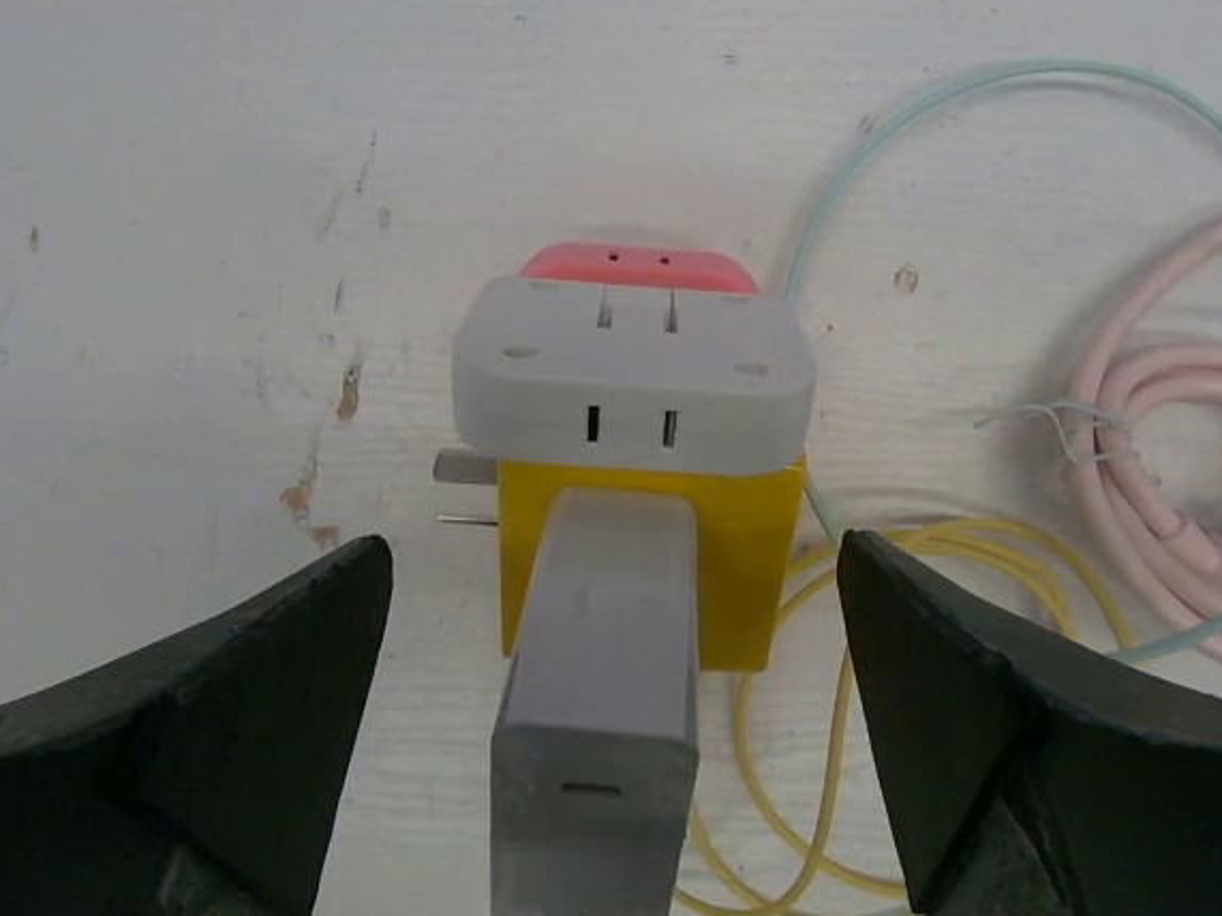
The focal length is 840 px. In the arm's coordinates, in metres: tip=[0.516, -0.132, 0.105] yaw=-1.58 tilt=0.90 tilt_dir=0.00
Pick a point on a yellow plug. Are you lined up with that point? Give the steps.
Yellow plug: pixel (750, 557)
Where the gripper would land, going straight down: (616, 546)
Error right in the image ≈ 0.025 m
Error up in the image ≈ -0.004 m
Image right, in the arm's axes = (cos(yaw), sin(yaw)) = (cos(-1.58), sin(-1.58)) = (-0.009, -1.000)
Image up, in the arm's axes = (-sin(yaw), cos(yaw)) = (1.000, -0.009)
Move = error right × image right + error up × image up = 0.025 × (-0.009, -1.000) + (-0.004) × (1.000, -0.009) = (-0.004, -0.025) m
New position = tip + move = (0.516, -0.132) + (-0.004, -0.025) = (0.512, -0.157) m
Length of the move = √((-0.004)² + (-0.025)²) = 0.025 m
Lined up (within 0.02 m)? 0.025 ≥ 0.02, so no
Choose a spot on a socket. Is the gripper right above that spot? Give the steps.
Socket: pixel (632, 375)
Where the gripper would land, going straight down: (616, 546)
Error right in the image ≈ 0.003 m
Error up in the image ≈ 0.029 m
Image right, in the arm's axes = (cos(yaw), sin(yaw)) = (cos(-1.58), sin(-1.58)) = (-0.009, -1.000)
Image up, in the arm's axes = (-sin(yaw), cos(yaw)) = (1.000, -0.009)
Move = error right × image right + error up × image up = 0.003 × (-0.009, -1.000) + 0.029 × (1.000, -0.009) = (0.029, -0.003) m
New position = tip + move = (0.516, -0.132) + (0.029, -0.003) = (0.545, -0.135) m
Length of the move = √(0.029² + (-0.003)²) = 0.029 m
Lined up (within 0.02 m)? 0.029 ≥ 0.02, so no
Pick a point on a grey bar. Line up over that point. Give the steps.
Grey bar: pixel (600, 703)
Where the gripper would land, going straight down: (616, 546)
Error right in the image ≈ -0.001 m
Error up in the image ≈ -0.019 m
Image right, in the arm's axes = (cos(yaw), sin(yaw)) = (cos(-1.58), sin(-1.58)) = (-0.009, -1.000)
Image up, in the arm's axes = (-sin(yaw), cos(yaw)) = (1.000, -0.009)
Move = error right × image right + error up × image up = -0.001 × (-0.009, -1.000) + (-0.019) × (1.000, -0.009) = (-0.019, 0.001) m
New position = tip + move = (0.516, -0.132) + (-0.019, 0.001) = (0.497, -0.131) m
Length of the move = √((-0.019)² + 0.001²) = 0.019 m
Lined up already (within 0.02 m)? 0.019 < 0.02, so yes
